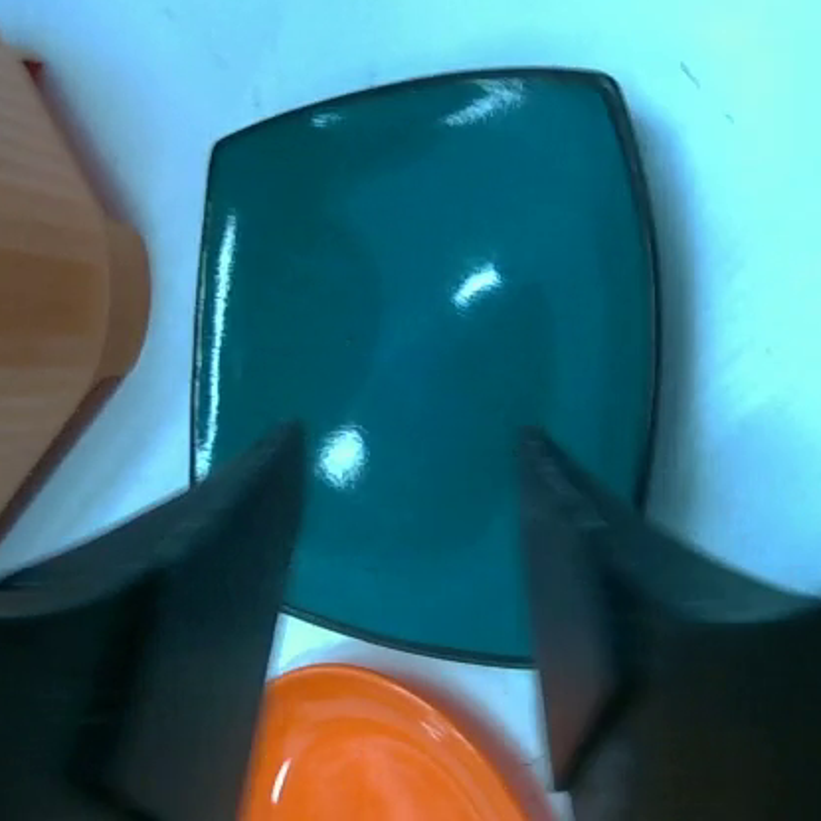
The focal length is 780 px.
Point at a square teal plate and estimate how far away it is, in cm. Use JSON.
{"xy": [430, 277], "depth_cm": 25.1}
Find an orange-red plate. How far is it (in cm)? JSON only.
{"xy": [351, 746], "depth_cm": 27.8}
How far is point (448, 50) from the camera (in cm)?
27.3
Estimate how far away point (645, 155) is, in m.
0.23
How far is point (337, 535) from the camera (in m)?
0.27
